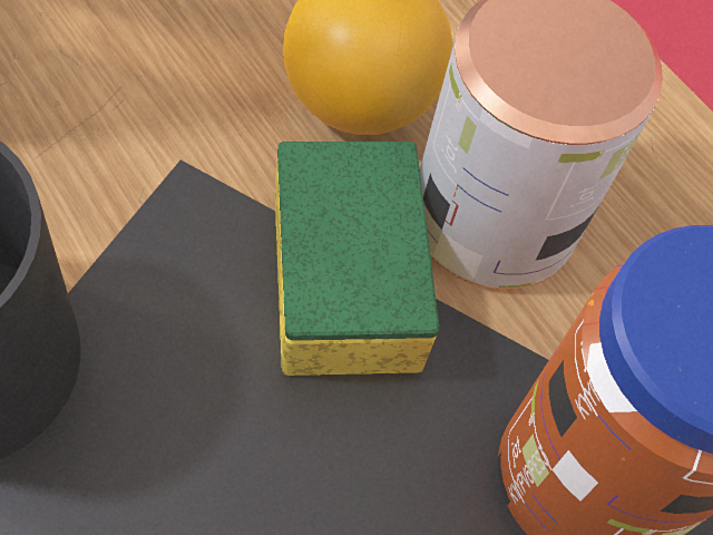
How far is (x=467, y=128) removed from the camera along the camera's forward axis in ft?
1.18

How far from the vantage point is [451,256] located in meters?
0.42

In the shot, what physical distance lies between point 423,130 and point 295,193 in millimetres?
97

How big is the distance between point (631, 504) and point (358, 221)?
149 mm

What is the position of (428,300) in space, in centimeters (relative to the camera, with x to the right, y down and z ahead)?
(2.7, 1.2, 38.1)

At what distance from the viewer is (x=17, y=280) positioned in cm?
30.5

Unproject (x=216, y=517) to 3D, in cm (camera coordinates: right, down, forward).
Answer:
(-5.2, 9.2, 37.1)

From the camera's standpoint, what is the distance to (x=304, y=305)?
0.38 meters

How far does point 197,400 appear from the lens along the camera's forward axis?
39.3 cm

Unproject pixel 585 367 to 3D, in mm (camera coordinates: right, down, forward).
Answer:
(65, 28, 290)

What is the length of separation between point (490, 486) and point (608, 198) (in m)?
0.15

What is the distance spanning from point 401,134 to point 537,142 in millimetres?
134

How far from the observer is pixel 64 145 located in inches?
17.58

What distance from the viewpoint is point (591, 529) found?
33.8 centimetres

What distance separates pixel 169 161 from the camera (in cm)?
44.8

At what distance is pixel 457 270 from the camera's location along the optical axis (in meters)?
0.42
